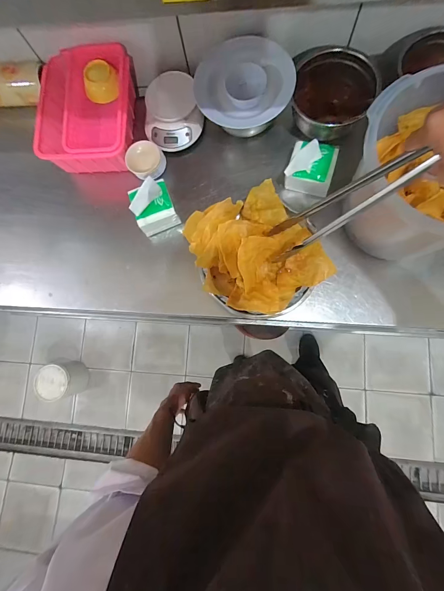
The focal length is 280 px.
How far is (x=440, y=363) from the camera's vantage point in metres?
1.37

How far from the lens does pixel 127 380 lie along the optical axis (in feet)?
5.00

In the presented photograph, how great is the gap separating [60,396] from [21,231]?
956 millimetres

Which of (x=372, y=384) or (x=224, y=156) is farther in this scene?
(x=372, y=384)

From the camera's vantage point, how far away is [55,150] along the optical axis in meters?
0.70

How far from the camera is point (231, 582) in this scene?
170mm

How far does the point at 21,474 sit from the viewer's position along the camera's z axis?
1.52 meters

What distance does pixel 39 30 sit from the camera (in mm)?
728

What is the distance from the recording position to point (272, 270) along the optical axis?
0.62 meters

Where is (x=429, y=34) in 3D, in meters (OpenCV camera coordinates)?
(0.426, -0.537, 0.580)

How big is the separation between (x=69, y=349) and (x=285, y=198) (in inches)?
57.00

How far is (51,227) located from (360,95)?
2.824 feet

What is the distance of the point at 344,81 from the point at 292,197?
0.28m

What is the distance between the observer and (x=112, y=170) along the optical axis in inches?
28.99

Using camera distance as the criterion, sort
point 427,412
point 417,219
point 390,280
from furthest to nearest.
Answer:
1. point 427,412
2. point 390,280
3. point 417,219

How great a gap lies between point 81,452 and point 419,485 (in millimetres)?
1699

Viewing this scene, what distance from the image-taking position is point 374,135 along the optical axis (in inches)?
17.66

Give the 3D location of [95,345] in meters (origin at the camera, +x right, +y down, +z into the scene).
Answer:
(-0.709, 0.282, 1.587)

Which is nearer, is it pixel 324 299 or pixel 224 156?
pixel 324 299

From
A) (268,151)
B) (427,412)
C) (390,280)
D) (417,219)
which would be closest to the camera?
(417,219)

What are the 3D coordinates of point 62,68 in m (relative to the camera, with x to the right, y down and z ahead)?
(-0.396, -0.567, 0.704)

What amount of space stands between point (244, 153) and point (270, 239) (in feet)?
1.26

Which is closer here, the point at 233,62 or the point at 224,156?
the point at 233,62
